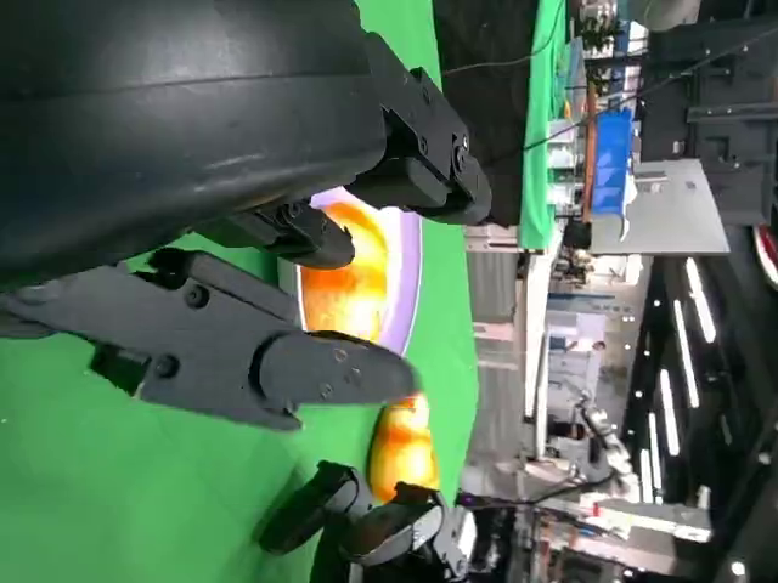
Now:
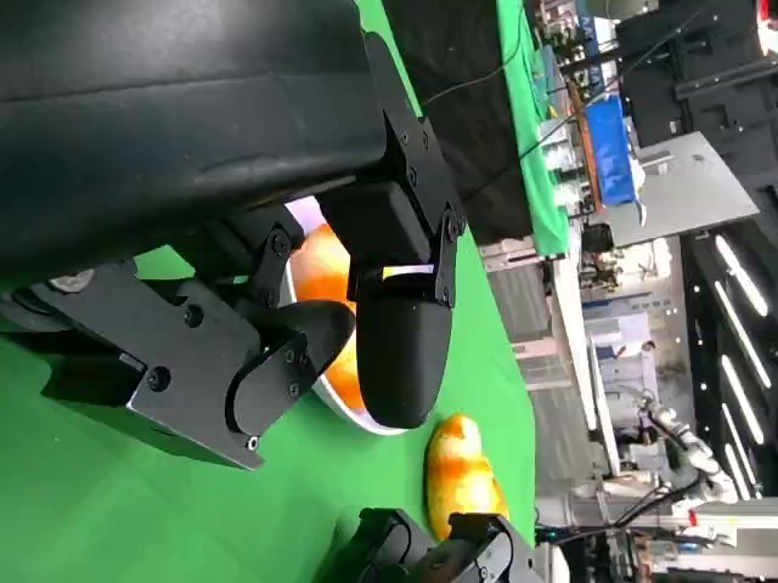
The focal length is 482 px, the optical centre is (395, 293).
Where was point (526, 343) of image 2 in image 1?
[488, 324]
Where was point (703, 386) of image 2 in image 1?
[638, 394]
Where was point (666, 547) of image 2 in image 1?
[566, 529]
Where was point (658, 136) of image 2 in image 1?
[659, 153]
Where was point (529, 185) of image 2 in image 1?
[526, 178]
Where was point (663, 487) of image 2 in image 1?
[577, 478]
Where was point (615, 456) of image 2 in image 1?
[542, 441]
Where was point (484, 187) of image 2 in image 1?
[483, 169]
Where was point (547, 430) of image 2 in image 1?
[487, 406]
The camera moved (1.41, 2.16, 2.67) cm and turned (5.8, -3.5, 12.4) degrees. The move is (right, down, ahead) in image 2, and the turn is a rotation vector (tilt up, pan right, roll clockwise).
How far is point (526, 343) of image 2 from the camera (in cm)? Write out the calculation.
In image 1: (488, 324)
Lens distortion: small
Without the rotation = (488, 324) rotated by (-5.8, 3.5, -12.4) degrees = (530, 349)
Shift in y = 349 - 343 = 6 px, too small to triangulate
Depth ~ 142.5 cm
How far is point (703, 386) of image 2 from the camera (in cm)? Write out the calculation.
In image 1: (638, 394)
Lens distortion: small
Without the rotation = (638, 394) rotated by (-5.8, 3.5, -12.4) degrees = (704, 389)
Shift in y = 389 - 386 = 3 px, too small to triangulate
Depth ~ 443.2 cm
